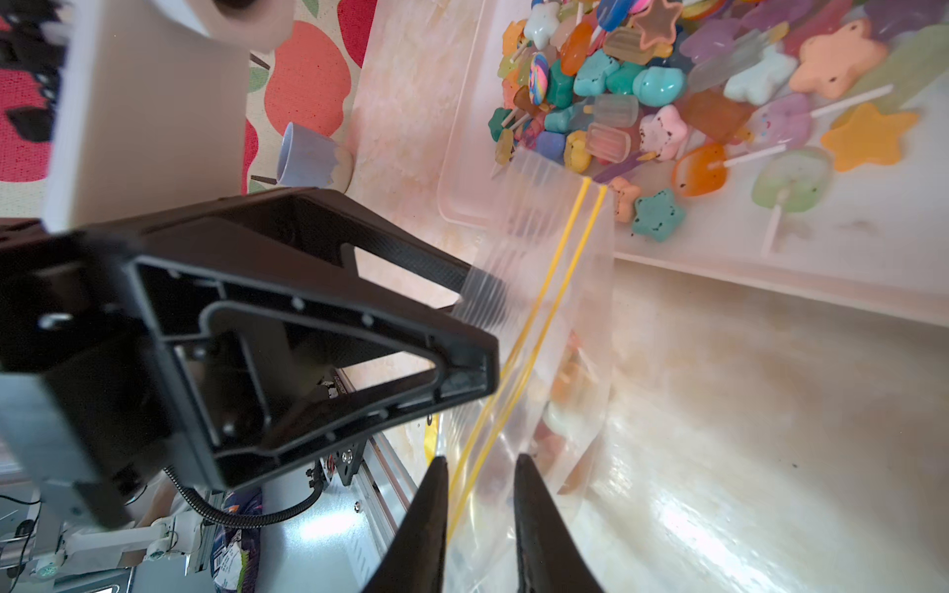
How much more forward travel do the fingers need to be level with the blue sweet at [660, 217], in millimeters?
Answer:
93 mm
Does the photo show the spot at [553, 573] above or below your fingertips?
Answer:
below
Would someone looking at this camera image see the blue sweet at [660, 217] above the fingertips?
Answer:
yes
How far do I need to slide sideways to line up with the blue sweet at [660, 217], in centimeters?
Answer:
right: 8.6 cm
